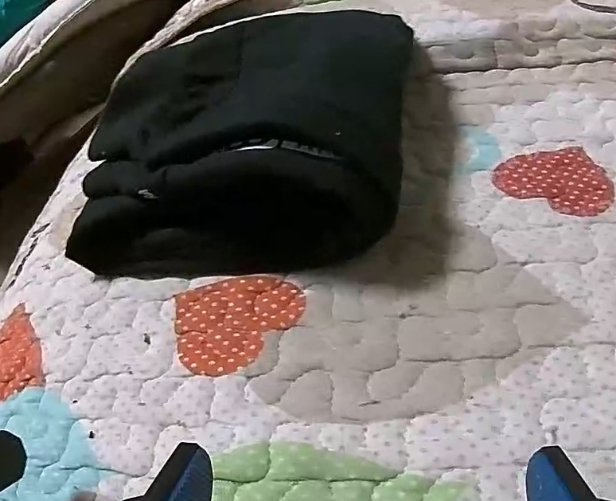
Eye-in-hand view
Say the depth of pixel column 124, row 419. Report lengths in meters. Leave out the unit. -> 0.181
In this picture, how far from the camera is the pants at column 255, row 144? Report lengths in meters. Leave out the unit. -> 0.190
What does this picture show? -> A dark piece of clothing lies neatly folded on a pale quilted cover printed with colourful hearts, with gripper tips showing at the bottom.
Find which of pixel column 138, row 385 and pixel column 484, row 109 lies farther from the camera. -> pixel column 484, row 109
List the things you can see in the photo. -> A folded black garment, a quilted cover with heart shapes, and the tips of a gripper at the bottom edge.
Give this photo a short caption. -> Folded black garment on a quilt
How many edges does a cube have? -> Twelve edges
